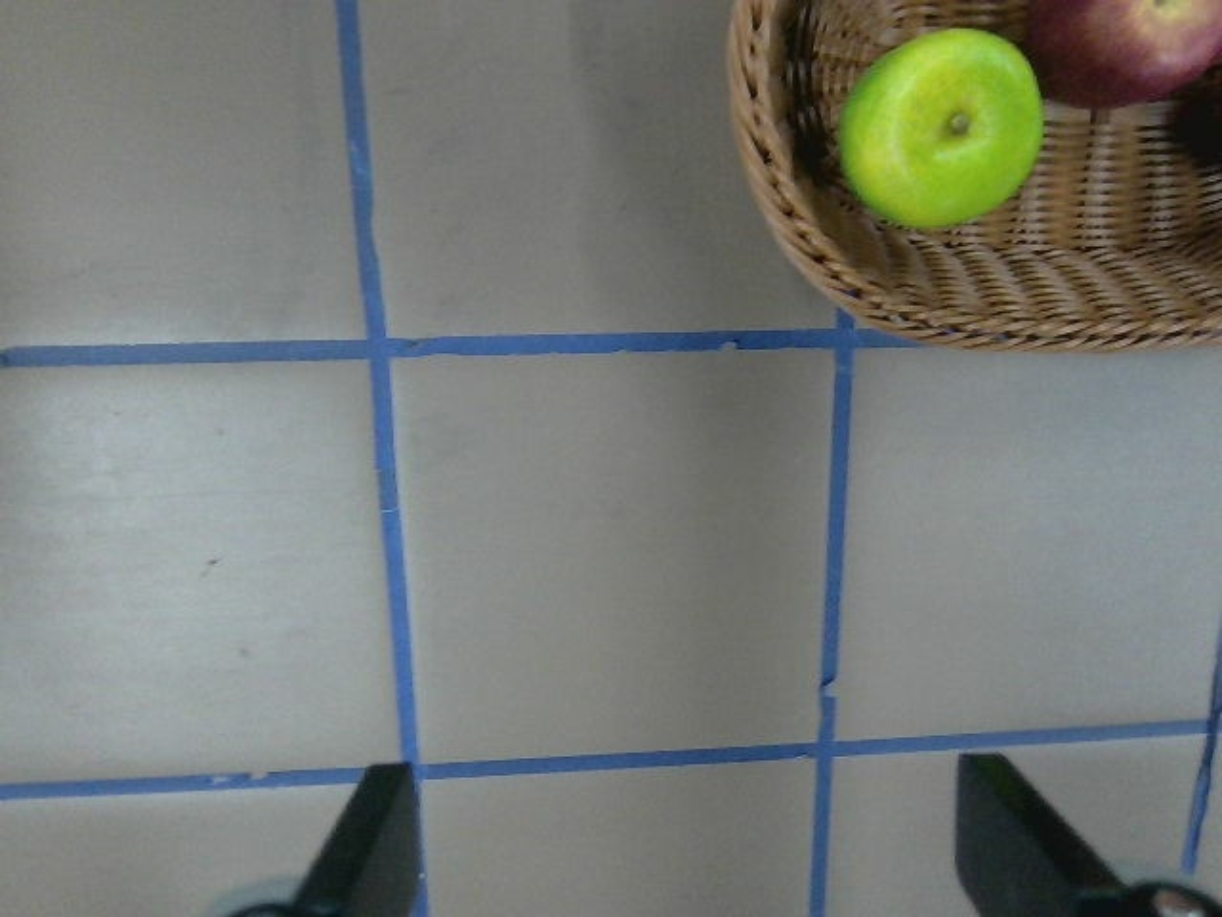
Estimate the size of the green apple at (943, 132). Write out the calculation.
Physical size ≈ 7.5 cm
Edges: (901, 47), (983, 213)
Apparent size = √((983 − 901)² + (213 − 47)²) = 185 px
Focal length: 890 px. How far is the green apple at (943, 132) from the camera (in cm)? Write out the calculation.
Distance = focal length × physical size ÷ apparent size = 890 × 7.5 ÷ 185 = 36.1 cm
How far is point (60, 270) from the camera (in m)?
0.416
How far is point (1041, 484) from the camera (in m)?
0.483
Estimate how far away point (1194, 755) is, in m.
0.536
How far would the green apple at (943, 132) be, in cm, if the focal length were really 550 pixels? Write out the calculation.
Distance = focal length × physical size ÷ apparent size = 550 × 7.5 ÷ 185 = 22.3 cm
